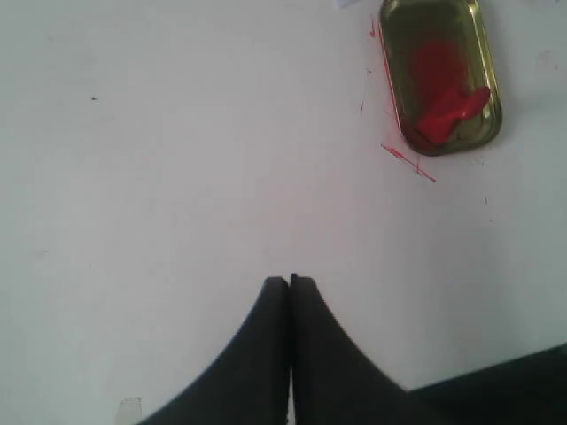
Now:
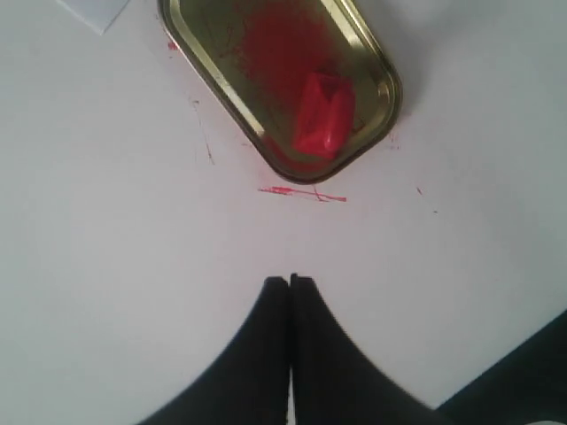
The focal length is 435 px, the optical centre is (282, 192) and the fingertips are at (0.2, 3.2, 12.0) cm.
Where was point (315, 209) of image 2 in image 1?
[410, 178]
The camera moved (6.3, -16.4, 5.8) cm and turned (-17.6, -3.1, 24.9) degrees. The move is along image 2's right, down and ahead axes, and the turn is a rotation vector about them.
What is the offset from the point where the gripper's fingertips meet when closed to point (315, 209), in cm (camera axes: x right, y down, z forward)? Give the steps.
Match in image 1: (410, 178)
Lens distortion: small
Without the rotation = (410, 178) rotated by (17.6, 3.1, -24.9) degrees = (397, -24)
Parallax in y = -24 - 209 = -233 px
Pixels from centre = -24 - 192 = -216 px
Depth = (focal length * move down - pixels from centre * move ahead) / parallax = (435 * (-16.4) - (-216) * 5.8) / (-233) = (-7134 - (-1252.8)) / (-233) = -5881.2 / (-233) = 25.2 cm
Right of the camera = (x - centre x) * depth / focal length = (315 - 282) * 25.2 / 435 = 1.9 cm
Down from the camera = (y - centre y) * depth / focal length = (209 - 192) * 25.2 / 435 = 1.0 cm
From the fingertips = (right, down, depth) - fingertips = (1.9, 1.0, 25.2) - (0.2, 3.2, 12.0) = (1.7, -2.2, 13.2) cm
If I closed now, would that point be between the fingertips? no
